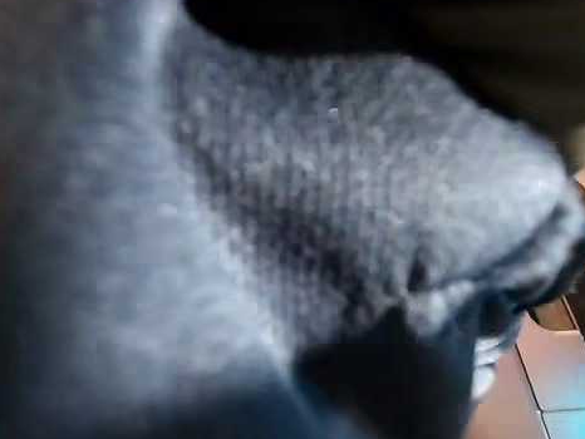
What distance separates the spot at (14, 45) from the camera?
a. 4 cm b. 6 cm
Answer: b.
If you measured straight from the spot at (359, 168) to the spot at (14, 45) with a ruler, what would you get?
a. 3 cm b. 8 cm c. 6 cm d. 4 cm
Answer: c.
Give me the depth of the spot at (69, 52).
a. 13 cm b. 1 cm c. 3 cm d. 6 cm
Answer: d.
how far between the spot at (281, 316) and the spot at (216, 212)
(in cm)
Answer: 2 cm
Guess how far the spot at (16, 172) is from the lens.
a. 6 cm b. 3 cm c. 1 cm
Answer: a.
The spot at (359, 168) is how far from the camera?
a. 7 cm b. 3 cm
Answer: a.
